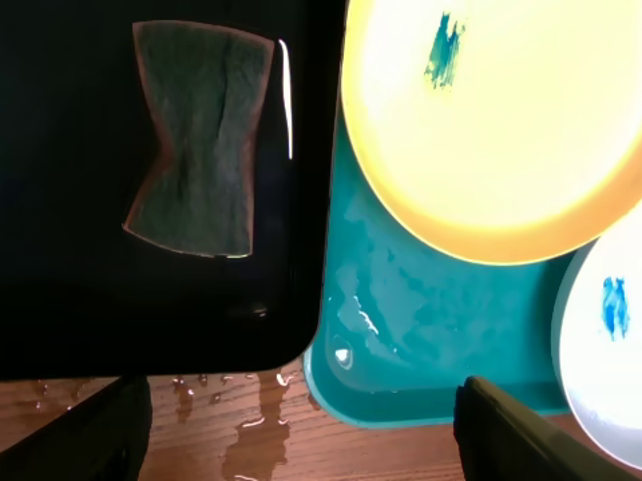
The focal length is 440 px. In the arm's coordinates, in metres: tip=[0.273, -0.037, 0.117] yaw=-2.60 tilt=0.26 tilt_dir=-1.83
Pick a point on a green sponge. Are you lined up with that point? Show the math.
Green sponge: at (203, 62)
Spot straight below the gripper: (256, 243)
Gap right in the picture ≈ -0.019 m
Gap up in the picture ≈ 0.079 m
Picture right, in the arm's axes = (cos(yaw), sin(yaw)) = (cos(-2.60), sin(-2.60)) = (-0.857, -0.516)
Picture up, in the arm's axes = (-sin(yaw), cos(yaw)) = (0.516, -0.857)
Move = gap right × picture right + gap up × picture up = -0.019 × (-0.857, -0.516) + 0.079 × (0.516, -0.857) = (0.057, -0.058) m
Target = tip + move = (0.273, -0.037) + (0.057, -0.058) = (0.330, -0.095) m
Distance to move = √(0.057² + (-0.058)²) = 0.081 m
Lined up (within 0.02 m)? 0.081 ≥ 0.02, so no
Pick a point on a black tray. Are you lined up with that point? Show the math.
Black tray: at (28, 294)
Spot straight below the gripper: (256, 243)
Gap right in the picture ≈ -0.104 m
Gap up in the picture ≈ -0.020 m
Picture right, in the arm's axes = (cos(yaw), sin(yaw)) = (cos(-2.60), sin(-2.60)) = (-0.857, -0.516)
Picture up, in the arm's axes = (-sin(yaw), cos(yaw)) = (0.516, -0.857)
Move = gap right × picture right + gap up × picture up = -0.104 × (-0.857, -0.516) + (-0.020) × (0.516, -0.857) = (0.079, 0.071) m
Target = tip + move = (0.273, -0.037) + (0.079, 0.071) = (0.352, 0.034) m
Distance to move = √(0.079² + 0.071²) = 0.106 m
Lined up (within 0.02 m)? 0.106 ≥ 0.02, so no
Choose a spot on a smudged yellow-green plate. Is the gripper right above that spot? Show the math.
Smudged yellow-green plate: at (522, 102)
Spot straight below the gripper: (256, 243)
Gap right in the picture ≈ 0.133 m
Gap up in the picture ≈ 0.068 m
Picture right, in the arm's axes = (cos(yaw), sin(yaw)) = (cos(-2.60), sin(-2.60)) = (-0.857, -0.516)
Picture up, in the arm's axes = (-sin(yaw), cos(yaw)) = (0.516, -0.857)
Move = gap right × picture right + gap up × picture up = 0.133 × (-0.857, -0.516) + 0.068 × (0.516, -0.857) = (-0.079, -0.127) m
Target = tip + move = (0.273, -0.037) + (-0.079, -0.127) = (0.194, -0.164) m
Distance to move = √((-0.079)² + (-0.127)²) = 0.150 m
Lined up (within 0.02 m)? 0.150 ≥ 0.02, so no
